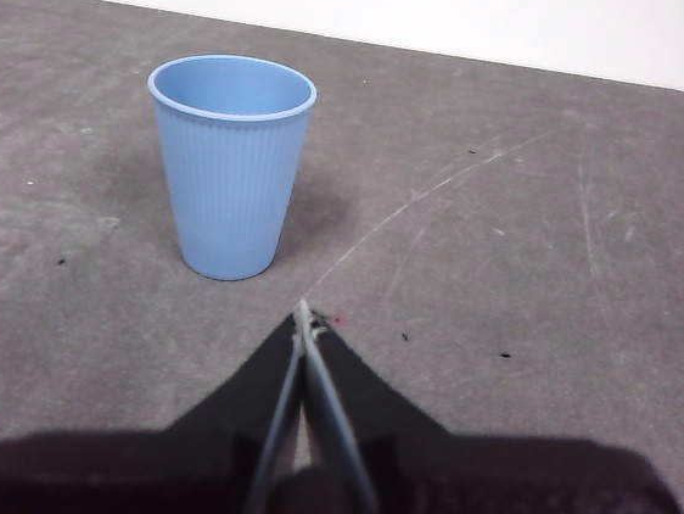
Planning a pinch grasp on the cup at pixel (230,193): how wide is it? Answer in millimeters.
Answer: ~70 mm.
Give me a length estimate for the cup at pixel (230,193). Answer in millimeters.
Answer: ~124 mm.
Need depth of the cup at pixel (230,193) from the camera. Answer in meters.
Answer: ~0.273 m.
